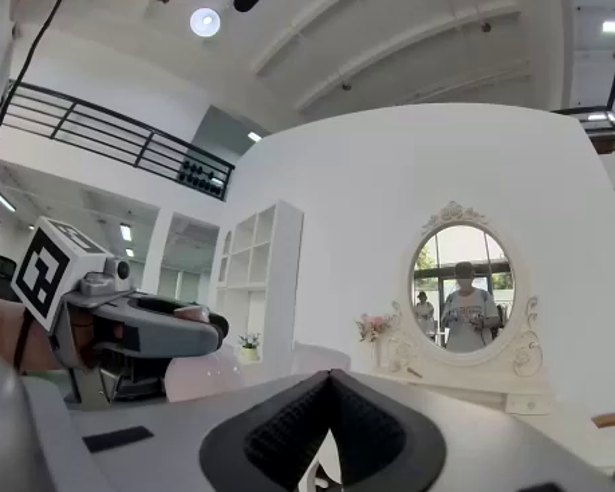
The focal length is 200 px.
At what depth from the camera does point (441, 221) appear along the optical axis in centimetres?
82.5

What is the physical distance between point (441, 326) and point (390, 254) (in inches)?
17.36

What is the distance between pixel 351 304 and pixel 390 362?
38.2cm

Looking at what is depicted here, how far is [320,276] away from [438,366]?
87.3 cm

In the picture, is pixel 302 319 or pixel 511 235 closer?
pixel 511 235

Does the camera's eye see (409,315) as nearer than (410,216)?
Yes

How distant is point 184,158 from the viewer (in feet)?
11.552

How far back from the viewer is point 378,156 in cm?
126.5

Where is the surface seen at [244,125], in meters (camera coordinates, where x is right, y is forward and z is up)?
(-1.556, 4.595, 2.938)

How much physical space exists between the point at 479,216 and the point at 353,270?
71.3 centimetres

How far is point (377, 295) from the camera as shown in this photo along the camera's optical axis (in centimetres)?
98.8

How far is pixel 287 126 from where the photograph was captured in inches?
193.72

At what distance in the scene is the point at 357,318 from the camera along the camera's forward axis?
103.6 cm

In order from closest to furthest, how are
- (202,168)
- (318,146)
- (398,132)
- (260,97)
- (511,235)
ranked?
1. (511,235)
2. (398,132)
3. (318,146)
4. (202,168)
5. (260,97)

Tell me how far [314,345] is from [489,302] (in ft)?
3.347

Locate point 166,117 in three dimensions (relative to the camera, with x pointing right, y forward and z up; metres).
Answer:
(-2.787, 3.341, 2.573)

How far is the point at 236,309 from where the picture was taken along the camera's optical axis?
178.7 cm

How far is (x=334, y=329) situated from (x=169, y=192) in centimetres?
327.8

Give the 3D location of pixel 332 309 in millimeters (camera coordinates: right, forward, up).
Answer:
(152, 1181, -383)

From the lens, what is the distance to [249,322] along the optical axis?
5.869 ft

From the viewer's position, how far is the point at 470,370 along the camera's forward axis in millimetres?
556

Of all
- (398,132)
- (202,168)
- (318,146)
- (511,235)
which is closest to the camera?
(511,235)
